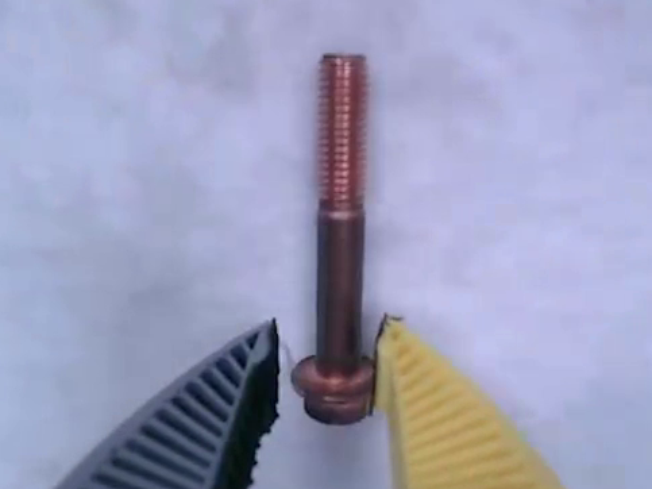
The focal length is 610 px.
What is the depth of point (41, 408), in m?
0.161
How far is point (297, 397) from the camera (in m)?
0.149
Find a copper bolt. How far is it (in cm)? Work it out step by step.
Location: (332, 378)
Edges: (332, 54), (332, 423)
Size in pixels = 423 − 54 = 369 px
Actual size ≈ 7.3 cm
Depth = focal length × actual size / size in pixels = 610 × 7.3 / 369 = 12.1 cm
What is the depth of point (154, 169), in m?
0.133
